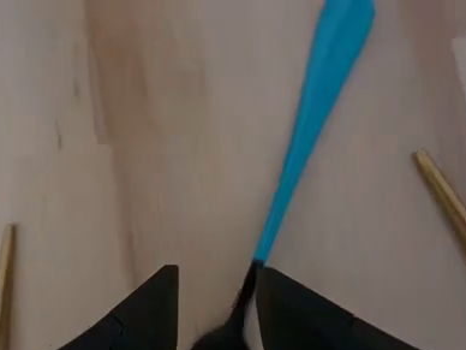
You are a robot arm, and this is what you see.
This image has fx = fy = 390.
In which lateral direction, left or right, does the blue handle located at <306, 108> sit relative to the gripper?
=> Hmm, right.
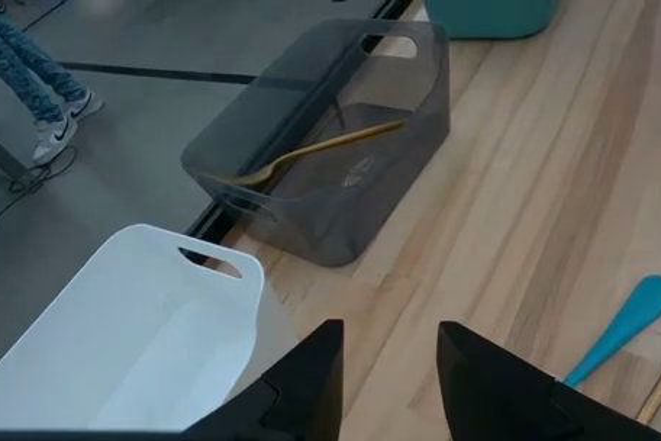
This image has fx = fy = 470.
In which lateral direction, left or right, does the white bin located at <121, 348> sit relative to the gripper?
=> Hmm, left.
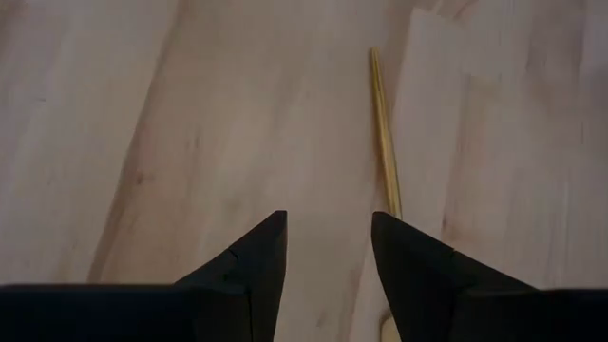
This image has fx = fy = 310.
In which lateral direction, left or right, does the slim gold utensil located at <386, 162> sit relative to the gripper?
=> Hmm, right.
